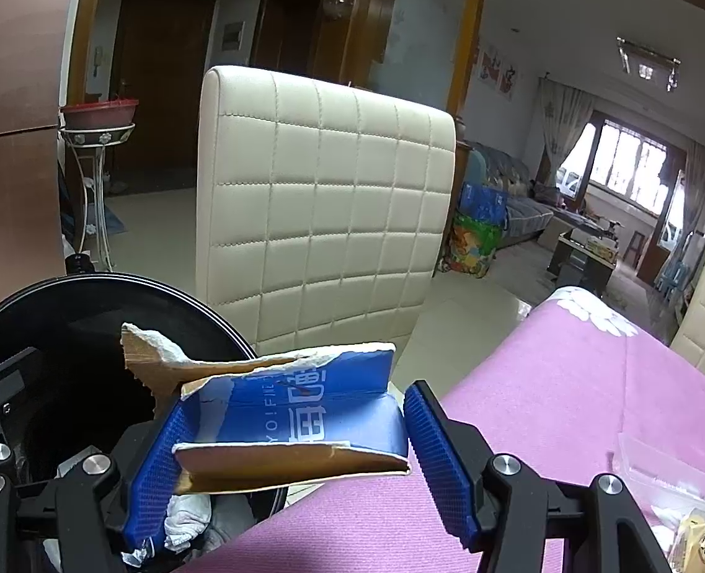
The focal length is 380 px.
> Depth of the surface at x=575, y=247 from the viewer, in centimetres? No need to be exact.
285 cm from the camera.
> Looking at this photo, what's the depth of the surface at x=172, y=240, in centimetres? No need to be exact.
I'd estimate 215 cm.
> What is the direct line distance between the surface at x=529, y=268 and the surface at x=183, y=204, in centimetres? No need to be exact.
About 302 cm, straight-line.
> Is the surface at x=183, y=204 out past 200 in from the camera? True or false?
False.
